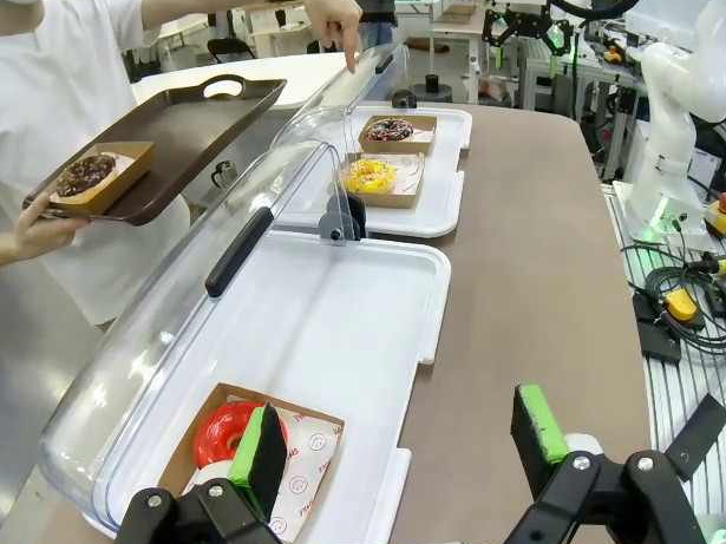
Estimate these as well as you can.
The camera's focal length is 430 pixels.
With the point at 413,144 as zero, what's the depth of the point at 272,77? I need it in centimetres. No need to be exact. Digits only.
57

The point at 193,434 closer than the point at 438,184? True or false?
true

In this picture, how far from the camera is the point at 671,161? I need it in centimetres. No need to be exact. Digits only.
69

Can you measure the point at 272,77 to the point at 385,463? I need it in centimetres. No need to be exact. Digits only.
134

How far is the point at 53,495 from me, looking through this camera? I need it in centimetres. No need to be exact. Digits only.
112

Report the depth value at the point at 385,463. I need it in centimetres. No need to be exact. Digits only.
36

Measure the point at 193,434 to the point at 438,184, straight line. I need it in centimetres. No need to be exact. Digits only.
53

How far is the point at 671,161 away from the point at 53,495? I need it in centimetres. No need to be exact. Digits only.
209

